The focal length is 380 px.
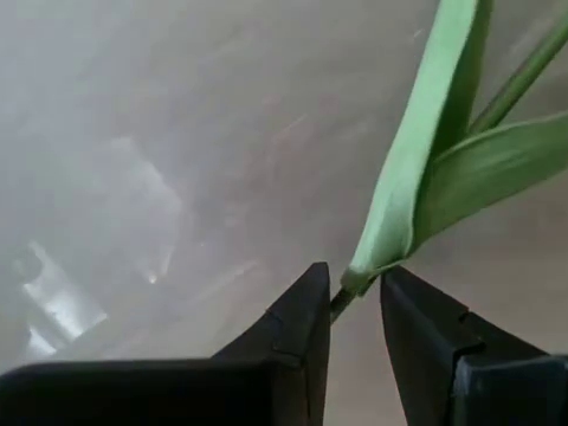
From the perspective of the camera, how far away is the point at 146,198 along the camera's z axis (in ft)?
0.40

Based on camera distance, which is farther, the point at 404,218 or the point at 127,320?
the point at 127,320

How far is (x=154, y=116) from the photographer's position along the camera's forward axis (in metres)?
0.11

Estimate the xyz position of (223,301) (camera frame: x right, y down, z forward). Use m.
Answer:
(-0.020, 0.029, 0.130)

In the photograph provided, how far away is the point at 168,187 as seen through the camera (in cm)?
12.0

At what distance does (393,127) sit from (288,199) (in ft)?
0.12

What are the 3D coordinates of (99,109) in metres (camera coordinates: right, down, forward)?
(-0.052, -0.030, 0.116)

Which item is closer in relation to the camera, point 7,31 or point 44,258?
point 7,31

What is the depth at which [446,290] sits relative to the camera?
4.57 inches

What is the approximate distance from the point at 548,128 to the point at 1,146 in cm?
15.6

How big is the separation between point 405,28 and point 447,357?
0.08m

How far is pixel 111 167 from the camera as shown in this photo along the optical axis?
12.1 cm

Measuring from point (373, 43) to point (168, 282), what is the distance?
9.6 cm

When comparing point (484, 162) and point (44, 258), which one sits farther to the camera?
point (44, 258)

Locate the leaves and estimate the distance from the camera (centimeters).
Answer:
[438, 130], 9.4 centimeters

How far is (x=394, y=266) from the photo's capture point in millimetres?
98

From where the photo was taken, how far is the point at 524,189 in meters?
0.10

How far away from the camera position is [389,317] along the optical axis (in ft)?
0.30
